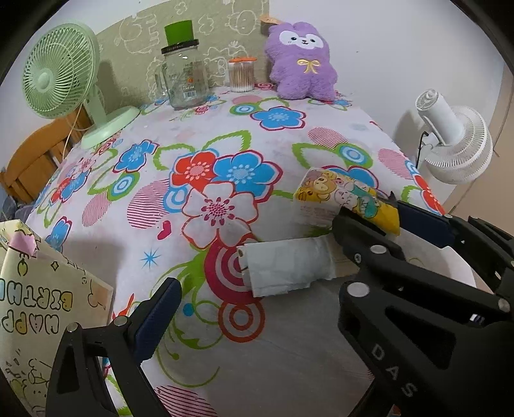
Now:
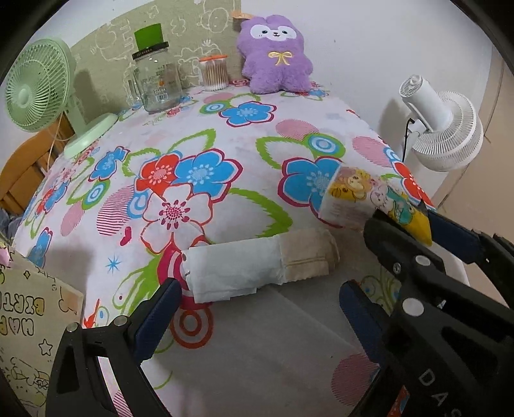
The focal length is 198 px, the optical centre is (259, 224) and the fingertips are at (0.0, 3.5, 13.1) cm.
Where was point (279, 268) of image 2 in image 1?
[328, 265]
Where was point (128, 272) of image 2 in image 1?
[168, 267]
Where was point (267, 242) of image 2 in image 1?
[316, 242]
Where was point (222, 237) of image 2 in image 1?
[269, 235]
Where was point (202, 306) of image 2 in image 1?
[254, 300]
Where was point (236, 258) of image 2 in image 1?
[290, 255]
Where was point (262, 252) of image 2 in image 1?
[312, 250]
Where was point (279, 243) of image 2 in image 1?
[326, 242]
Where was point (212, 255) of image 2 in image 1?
[267, 252]
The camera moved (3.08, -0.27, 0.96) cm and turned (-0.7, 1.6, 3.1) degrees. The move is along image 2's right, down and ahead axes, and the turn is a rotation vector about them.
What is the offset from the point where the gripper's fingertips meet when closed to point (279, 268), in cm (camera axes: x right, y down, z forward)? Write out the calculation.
Same point in image 1: (328, 265)
Lens distortion: too large to triangulate
Estimated depth ~ 11.0 cm
Right of the camera = (x - centre x) * depth / focal length = (279 - 259) * 11.0 / 198 = 1.1 cm
Down from the camera = (y - centre y) * depth / focal length = (268 - 224) * 11.0 / 198 = 2.4 cm
Offset = (right, down, depth) - fingertips = (1.1, 2.4, 11.0) - (0.0, 3.5, 13.1) = (1.1, -1.1, -2.1) cm
Between the fingers? maybe
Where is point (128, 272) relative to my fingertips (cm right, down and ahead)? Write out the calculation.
Same point in image 1: (168, 267)
Lens distortion: too large to triangulate
Estimated depth ~ 12.5 cm
Right of the camera ~ -10.1 cm
Down from the camera ~ 3.7 cm
Offset = (right, down, depth) - fingertips = (-10.1, 3.7, 12.5) - (0.0, 3.5, 13.1) = (-10.1, 0.2, -0.6) cm
Between the fingers? no
